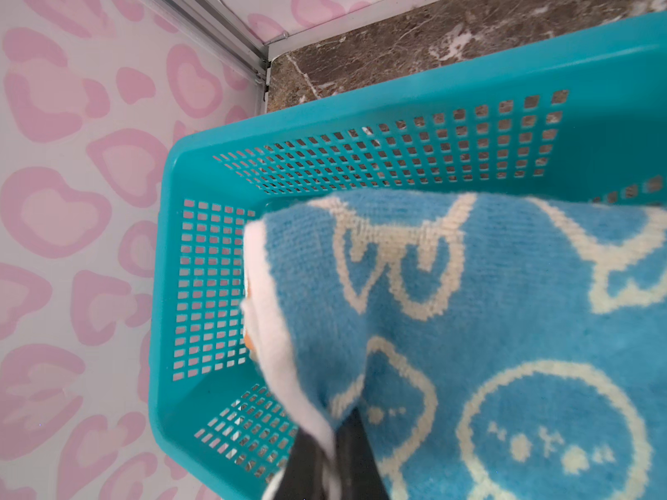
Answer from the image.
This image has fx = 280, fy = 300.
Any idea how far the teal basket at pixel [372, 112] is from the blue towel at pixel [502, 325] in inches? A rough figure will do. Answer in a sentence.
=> The direct distance between the teal basket at pixel [372, 112] and the blue towel at pixel [502, 325] works out to 5 inches.
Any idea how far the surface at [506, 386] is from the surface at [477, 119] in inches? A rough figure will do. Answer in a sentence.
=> The direct distance between the surface at [506, 386] and the surface at [477, 119] works out to 5 inches.
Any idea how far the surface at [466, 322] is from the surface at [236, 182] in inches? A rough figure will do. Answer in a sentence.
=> The direct distance between the surface at [466, 322] and the surface at [236, 182] works out to 10 inches.
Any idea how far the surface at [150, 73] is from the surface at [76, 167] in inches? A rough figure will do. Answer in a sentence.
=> The direct distance between the surface at [150, 73] and the surface at [76, 167] works out to 5 inches.
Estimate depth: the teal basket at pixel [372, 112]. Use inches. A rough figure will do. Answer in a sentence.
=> The z-distance from the camera to the teal basket at pixel [372, 112] is 6 inches.
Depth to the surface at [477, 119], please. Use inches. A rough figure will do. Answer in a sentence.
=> The range from the camera to the surface at [477, 119] is 6 inches.
